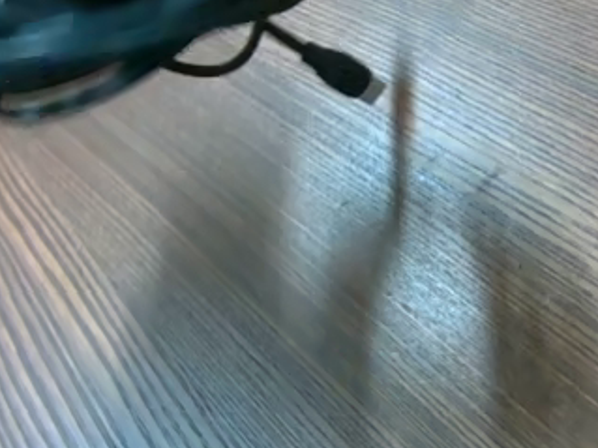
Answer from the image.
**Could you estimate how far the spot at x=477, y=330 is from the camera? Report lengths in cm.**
18.6 centimetres

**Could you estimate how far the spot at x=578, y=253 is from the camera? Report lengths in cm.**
17.9 centimetres

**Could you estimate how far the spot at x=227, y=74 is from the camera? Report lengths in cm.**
30.3 centimetres

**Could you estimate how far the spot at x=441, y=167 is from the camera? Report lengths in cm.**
21.9 centimetres

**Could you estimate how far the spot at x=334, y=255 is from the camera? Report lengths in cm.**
22.6 centimetres

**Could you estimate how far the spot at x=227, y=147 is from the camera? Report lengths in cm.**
28.1 centimetres

